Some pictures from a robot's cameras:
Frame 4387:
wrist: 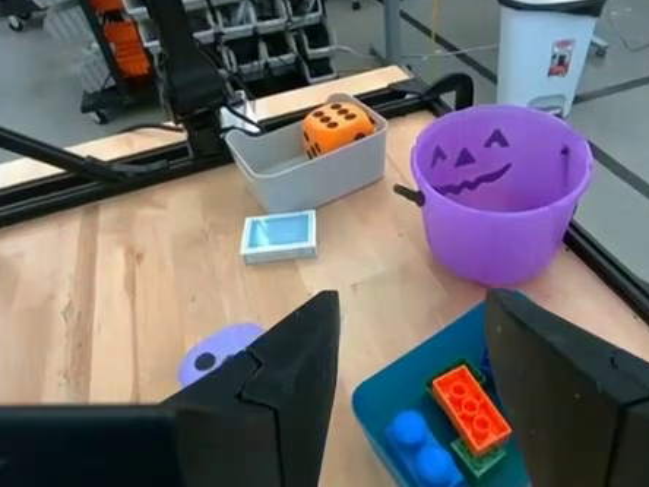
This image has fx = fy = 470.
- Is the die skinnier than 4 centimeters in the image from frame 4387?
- No
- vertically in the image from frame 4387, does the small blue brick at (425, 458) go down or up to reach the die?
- Up
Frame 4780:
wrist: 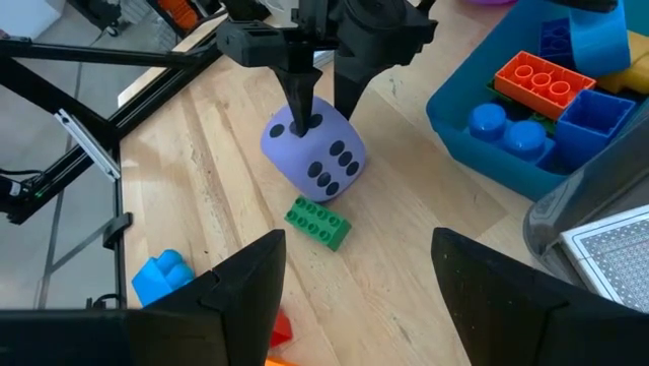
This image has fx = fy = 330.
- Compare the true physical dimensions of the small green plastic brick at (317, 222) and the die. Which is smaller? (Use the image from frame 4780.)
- The small green plastic brick
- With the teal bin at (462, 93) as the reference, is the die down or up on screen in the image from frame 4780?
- Down
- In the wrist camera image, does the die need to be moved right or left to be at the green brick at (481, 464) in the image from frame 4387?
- Right
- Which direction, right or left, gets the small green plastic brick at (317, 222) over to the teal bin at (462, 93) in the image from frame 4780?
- Right
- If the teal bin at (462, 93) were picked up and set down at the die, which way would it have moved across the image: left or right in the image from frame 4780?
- Left
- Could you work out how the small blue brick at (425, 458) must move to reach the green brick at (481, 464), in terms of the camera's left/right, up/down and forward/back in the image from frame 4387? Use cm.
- Right: 4.8 centimeters, down: 2.0 centimeters and forward: 3.1 centimeters
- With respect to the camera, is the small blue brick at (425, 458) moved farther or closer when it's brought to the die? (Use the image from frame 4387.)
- Farther
